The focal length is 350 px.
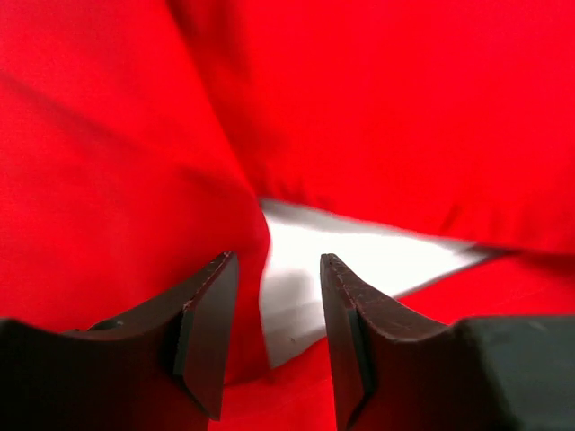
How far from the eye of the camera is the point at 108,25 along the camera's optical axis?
13.5cm

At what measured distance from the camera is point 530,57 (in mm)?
165

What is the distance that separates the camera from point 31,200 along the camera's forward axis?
151 mm

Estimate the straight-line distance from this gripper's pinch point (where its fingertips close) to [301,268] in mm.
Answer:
27

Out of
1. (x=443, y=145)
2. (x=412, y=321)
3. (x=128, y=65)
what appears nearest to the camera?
(x=412, y=321)

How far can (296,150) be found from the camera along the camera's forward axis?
15.4 cm

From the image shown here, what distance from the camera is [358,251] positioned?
17.3 cm

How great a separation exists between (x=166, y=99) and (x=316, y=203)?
0.254ft

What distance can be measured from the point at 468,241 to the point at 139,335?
15.4 centimetres

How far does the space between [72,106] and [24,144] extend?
0.027m

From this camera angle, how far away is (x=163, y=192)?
156mm

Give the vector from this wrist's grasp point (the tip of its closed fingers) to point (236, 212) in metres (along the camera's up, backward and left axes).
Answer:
(0.020, -0.010, 0.018)

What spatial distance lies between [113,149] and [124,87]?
0.026 m

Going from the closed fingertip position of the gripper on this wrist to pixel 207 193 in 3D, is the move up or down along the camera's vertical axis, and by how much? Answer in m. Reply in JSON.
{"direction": "up", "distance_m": 0.028}

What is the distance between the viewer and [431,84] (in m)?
0.162

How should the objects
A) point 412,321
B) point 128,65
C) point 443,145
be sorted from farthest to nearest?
point 443,145 → point 128,65 → point 412,321

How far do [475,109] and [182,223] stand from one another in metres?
0.147

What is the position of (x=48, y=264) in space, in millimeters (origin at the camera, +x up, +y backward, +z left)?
(-20, -156, 108)

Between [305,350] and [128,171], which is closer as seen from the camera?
[128,171]

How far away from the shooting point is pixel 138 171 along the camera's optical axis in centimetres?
15.3

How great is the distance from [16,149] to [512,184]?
0.722 ft

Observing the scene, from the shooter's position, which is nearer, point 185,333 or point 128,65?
point 185,333

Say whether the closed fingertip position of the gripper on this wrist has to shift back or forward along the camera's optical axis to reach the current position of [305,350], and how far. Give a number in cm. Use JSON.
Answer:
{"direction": "forward", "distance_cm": 2.5}

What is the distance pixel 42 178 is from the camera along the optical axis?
5.92 inches

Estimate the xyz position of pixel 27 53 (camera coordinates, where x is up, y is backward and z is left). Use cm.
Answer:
(6.5, -13.5, 10.2)

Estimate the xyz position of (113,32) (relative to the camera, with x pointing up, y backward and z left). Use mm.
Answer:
(74, -136, 69)
